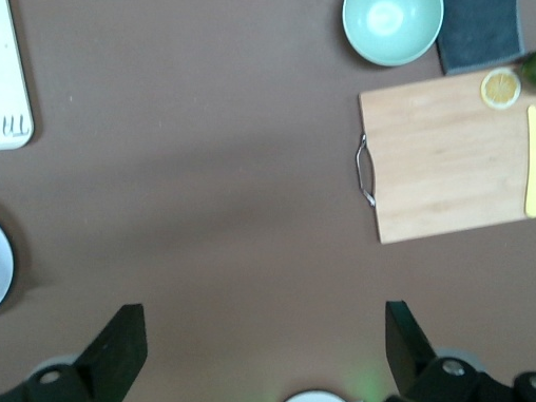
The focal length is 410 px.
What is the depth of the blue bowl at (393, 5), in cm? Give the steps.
True size ~ 13.3 cm
Opposite edges: (343, 11), (443, 11)
Apparent size = 443 - 343 = 100 px
Distance = focal length * true size / apparent size = 410 * 13.3 / 100 = 54.5 cm
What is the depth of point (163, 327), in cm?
66.9
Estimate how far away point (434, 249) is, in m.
0.650
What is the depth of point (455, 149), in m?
0.614
